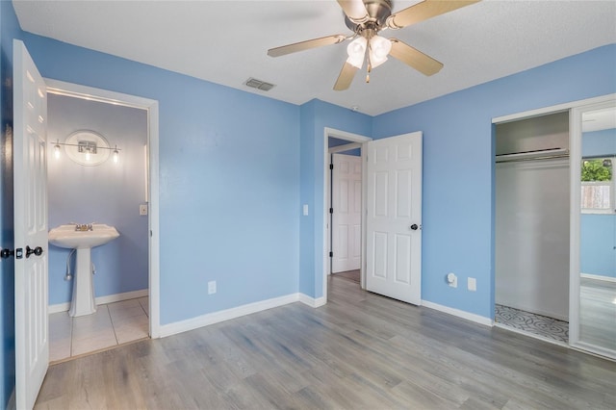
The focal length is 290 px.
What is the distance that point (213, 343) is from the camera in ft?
8.39

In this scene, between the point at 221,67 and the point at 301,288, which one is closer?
the point at 221,67

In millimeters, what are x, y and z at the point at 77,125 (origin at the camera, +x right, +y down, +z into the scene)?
(-2716, -936, 3410)

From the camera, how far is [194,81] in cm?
285

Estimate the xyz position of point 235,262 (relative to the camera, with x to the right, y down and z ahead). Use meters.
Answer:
(-0.79, 0.62, 3.15)

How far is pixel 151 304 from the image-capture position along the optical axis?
2.62m

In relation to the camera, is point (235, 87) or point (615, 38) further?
point (235, 87)

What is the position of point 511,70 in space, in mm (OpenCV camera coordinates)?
(1890, -1247, 2688)

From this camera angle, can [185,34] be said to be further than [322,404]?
Yes

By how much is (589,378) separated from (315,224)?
8.45ft

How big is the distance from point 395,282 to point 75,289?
12.1ft

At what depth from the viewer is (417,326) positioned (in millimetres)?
2896

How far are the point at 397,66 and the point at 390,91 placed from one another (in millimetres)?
599

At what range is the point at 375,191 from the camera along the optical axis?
3908mm

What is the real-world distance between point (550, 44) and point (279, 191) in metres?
2.78

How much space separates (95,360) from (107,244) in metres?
1.70

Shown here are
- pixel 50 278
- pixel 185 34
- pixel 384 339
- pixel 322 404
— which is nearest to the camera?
pixel 322 404

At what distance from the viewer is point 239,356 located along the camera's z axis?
234 cm

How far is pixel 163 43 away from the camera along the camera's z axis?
7.38 feet

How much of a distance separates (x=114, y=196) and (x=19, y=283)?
2371mm

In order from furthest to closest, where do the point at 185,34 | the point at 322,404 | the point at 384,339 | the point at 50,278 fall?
1. the point at 50,278
2. the point at 384,339
3. the point at 185,34
4. the point at 322,404

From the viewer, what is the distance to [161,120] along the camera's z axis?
2670 millimetres

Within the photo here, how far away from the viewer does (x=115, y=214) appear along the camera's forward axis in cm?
366
